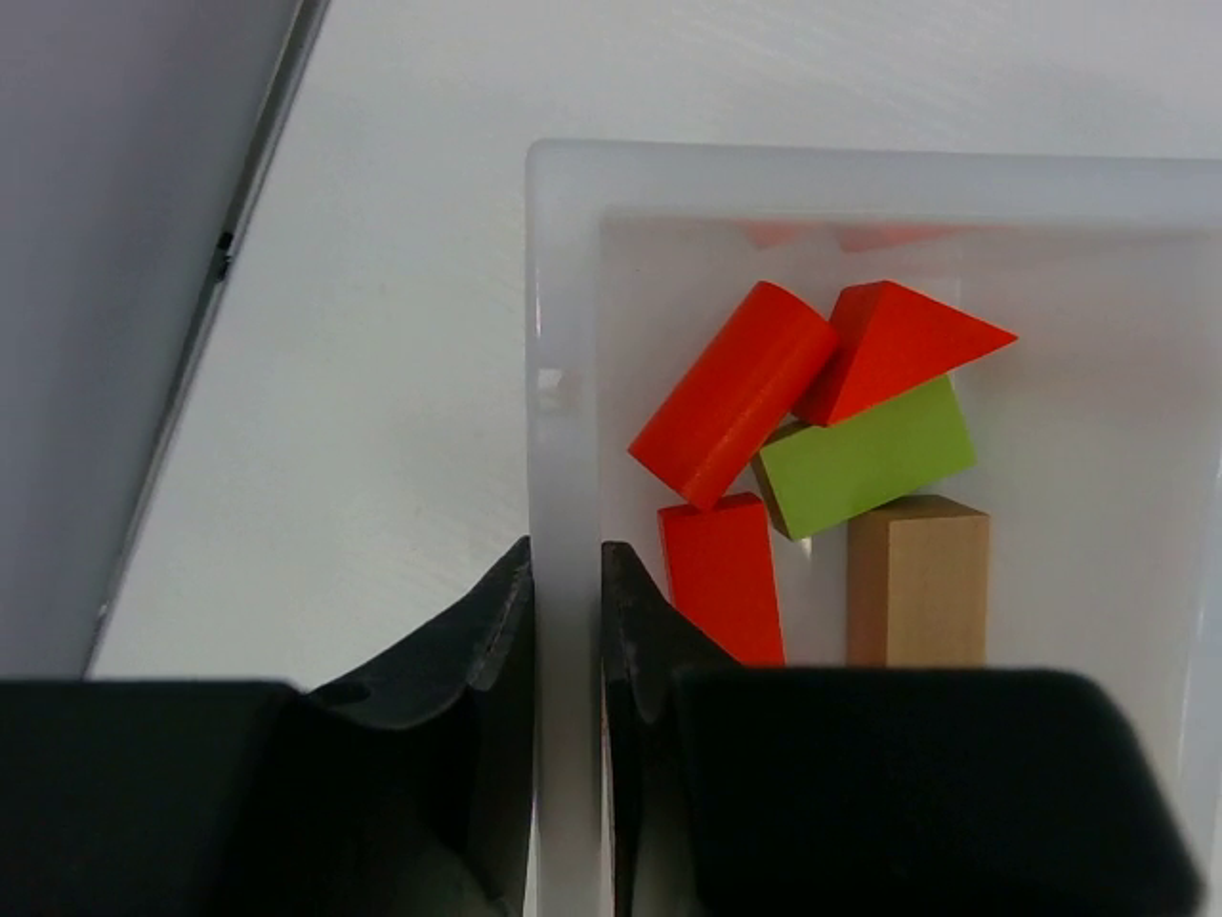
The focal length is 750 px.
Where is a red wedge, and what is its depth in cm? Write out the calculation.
Position in the image: (898, 344)
Opposite edges: (864, 285), (912, 389)
Size in pixels = √((912 − 864)² + (389 − 285)²) = 115 px
Actual size ≈ 2.6 cm
Distance = focal length × actual size / size in pixels = 750 × 2.6 / 115 = 17.0 cm
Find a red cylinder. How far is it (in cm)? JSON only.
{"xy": [736, 392], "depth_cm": 16.6}
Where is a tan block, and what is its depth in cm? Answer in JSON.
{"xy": [917, 579], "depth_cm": 17.0}
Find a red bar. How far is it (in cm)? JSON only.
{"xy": [724, 575], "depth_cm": 17.7}
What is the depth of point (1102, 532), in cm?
17.3
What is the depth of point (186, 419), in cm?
22.7
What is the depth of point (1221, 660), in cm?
17.0
